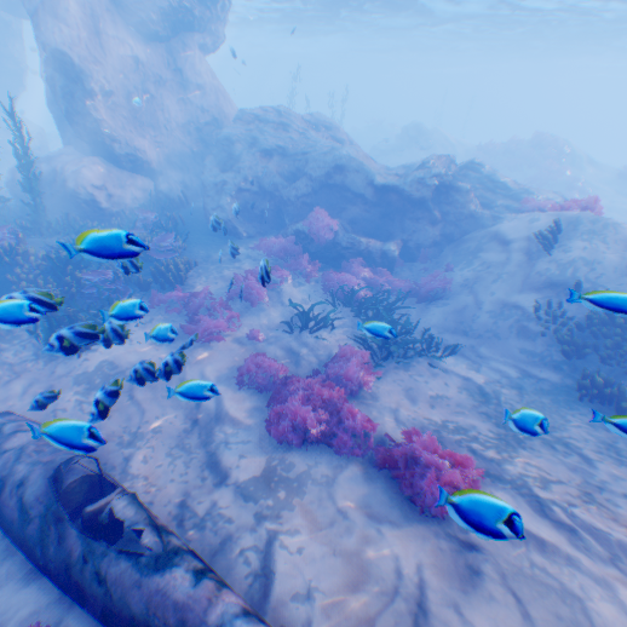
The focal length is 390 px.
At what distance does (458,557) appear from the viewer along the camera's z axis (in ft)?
16.2

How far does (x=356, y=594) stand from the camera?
15.0ft

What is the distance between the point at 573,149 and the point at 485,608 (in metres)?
35.8

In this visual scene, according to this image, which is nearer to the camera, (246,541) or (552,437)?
(246,541)

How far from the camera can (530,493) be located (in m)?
6.08

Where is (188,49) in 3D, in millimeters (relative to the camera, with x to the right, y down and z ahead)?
(-6445, -13607, 18738)

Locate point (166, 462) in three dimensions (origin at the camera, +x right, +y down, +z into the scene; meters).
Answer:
(-2.66, 2.66, 7.13)

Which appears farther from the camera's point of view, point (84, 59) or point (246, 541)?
point (84, 59)

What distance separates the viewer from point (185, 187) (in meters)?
18.3

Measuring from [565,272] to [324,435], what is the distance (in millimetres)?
8659

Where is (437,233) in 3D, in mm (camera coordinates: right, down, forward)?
(4746, -3142, 14835)

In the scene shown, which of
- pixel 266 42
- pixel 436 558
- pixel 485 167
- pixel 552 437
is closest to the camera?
pixel 436 558

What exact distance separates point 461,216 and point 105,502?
14.3m

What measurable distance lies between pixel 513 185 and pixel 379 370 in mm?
12115

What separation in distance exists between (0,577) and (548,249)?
14.1 meters

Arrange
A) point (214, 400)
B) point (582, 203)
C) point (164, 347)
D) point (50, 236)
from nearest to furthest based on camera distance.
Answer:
point (214, 400), point (164, 347), point (582, 203), point (50, 236)

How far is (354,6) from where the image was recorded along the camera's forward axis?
28409 millimetres

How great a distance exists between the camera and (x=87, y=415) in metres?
8.04

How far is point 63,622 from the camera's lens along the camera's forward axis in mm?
4767

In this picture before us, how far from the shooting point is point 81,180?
15.0 metres

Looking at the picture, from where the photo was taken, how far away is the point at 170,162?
18368 millimetres

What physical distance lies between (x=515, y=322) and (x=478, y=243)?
12.1 ft

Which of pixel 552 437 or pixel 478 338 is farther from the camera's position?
pixel 478 338
